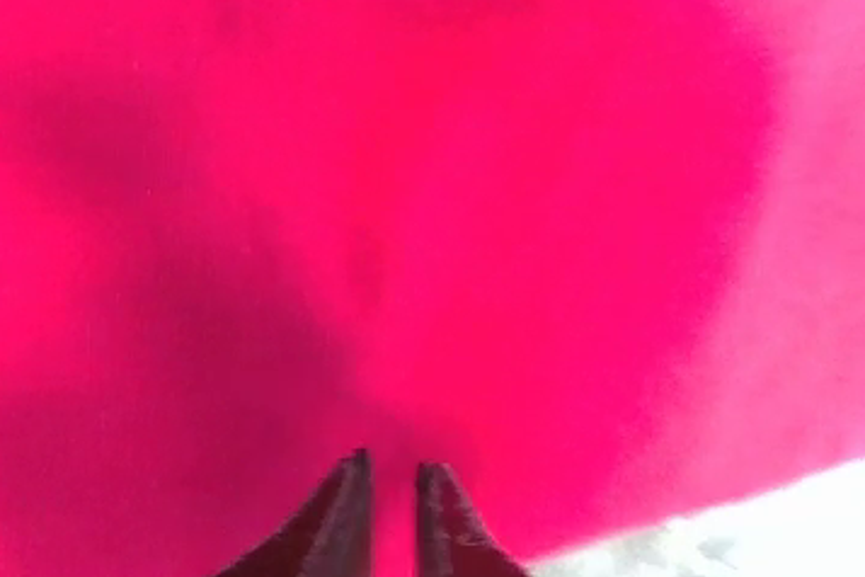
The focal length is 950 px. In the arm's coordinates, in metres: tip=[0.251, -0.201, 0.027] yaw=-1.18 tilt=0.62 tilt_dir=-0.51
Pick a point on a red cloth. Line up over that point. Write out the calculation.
Red cloth: pixel (565, 141)
Spot straight below the gripper: (348, 428)
Gap right in the image ≈ 0.039 m
Gap up in the image ≈ 0.045 m
Image right, in the arm's axes = (cos(yaw), sin(yaw)) = (cos(-1.18), sin(-1.18)) = (0.381, -0.925)
Image up, in the arm's axes = (-sin(yaw), cos(yaw)) = (0.925, 0.381)
Move = gap right × image right + gap up × image up = 0.039 × (0.381, -0.925) + 0.045 × (0.925, 0.381) = (0.056, -0.019) m
Target = tip + move = (0.251, -0.201) + (0.056, -0.019) = (0.307, -0.220) m
Distance to move = √(0.056² + (-0.019)²) = 0.059 m
Already lined up (within 0.02 m)? 0.059 ≥ 0.02, so no
